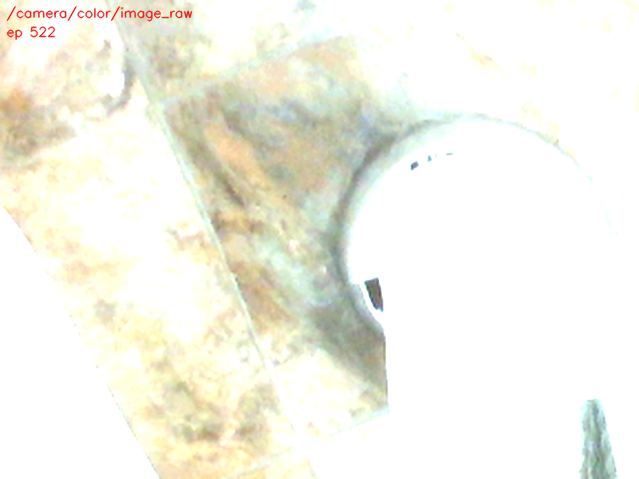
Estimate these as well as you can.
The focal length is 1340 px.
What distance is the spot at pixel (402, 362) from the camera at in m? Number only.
0.597
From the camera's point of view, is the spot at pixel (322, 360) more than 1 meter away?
No.
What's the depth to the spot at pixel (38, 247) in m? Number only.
0.736
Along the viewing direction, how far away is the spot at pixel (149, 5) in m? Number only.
0.725
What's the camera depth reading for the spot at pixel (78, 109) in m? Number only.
0.731
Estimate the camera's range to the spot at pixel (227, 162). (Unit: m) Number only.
0.720
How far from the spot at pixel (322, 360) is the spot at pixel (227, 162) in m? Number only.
0.116
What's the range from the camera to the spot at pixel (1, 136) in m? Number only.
0.738
